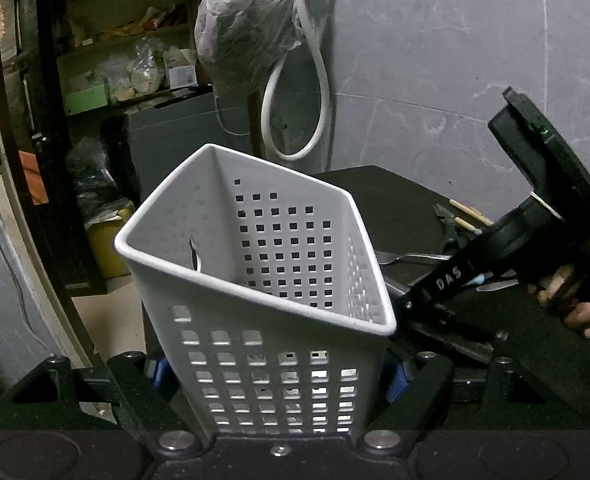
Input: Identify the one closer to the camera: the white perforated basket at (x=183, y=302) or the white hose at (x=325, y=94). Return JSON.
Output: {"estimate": "white perforated basket"}
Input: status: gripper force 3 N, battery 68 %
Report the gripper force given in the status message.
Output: The gripper force is 3 N.
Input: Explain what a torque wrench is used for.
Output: A torque wrench tightens bolts and nuts to a set torque.
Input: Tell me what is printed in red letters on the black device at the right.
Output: The letters are white, reading DAS.
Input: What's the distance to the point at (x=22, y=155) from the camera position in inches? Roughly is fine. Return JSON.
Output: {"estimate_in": 47}
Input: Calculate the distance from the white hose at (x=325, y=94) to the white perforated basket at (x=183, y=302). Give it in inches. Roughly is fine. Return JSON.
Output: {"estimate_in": 30}
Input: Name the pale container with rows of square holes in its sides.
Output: A plastic basket.
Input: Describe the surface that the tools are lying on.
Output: A dark tabletop.
